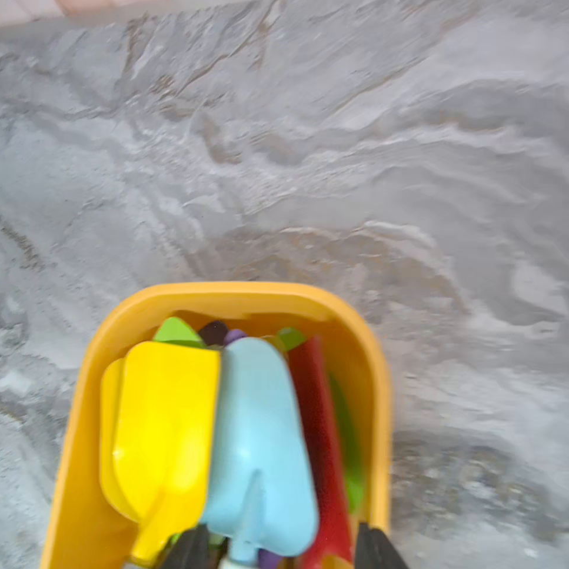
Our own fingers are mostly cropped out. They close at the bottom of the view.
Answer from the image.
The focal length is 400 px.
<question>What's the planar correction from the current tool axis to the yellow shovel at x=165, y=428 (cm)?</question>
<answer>Left by 6.3 centimetres, down by 4.7 centimetres.</answer>
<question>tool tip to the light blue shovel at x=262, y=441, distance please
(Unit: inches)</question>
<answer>3.7 inches.</answer>
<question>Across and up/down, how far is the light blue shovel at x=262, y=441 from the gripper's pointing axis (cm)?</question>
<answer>Left by 1.2 centimetres, down by 4.2 centimetres.</answer>
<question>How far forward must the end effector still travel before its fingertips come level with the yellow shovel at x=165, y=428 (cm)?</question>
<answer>9.6 centimetres.</answer>
